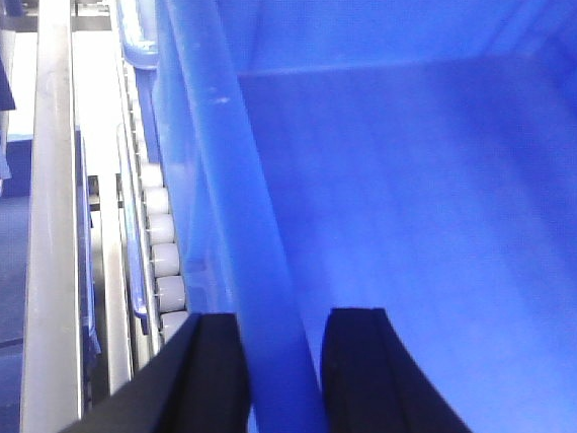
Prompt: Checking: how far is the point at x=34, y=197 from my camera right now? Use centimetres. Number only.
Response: 42.2

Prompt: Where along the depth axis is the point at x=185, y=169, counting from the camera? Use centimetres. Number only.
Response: 23.3

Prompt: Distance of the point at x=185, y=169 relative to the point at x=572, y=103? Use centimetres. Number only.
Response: 31.4

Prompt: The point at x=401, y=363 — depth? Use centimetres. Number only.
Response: 8.9

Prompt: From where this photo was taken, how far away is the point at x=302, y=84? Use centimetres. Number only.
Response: 36.0

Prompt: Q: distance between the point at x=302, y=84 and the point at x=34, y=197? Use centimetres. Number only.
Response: 24.7

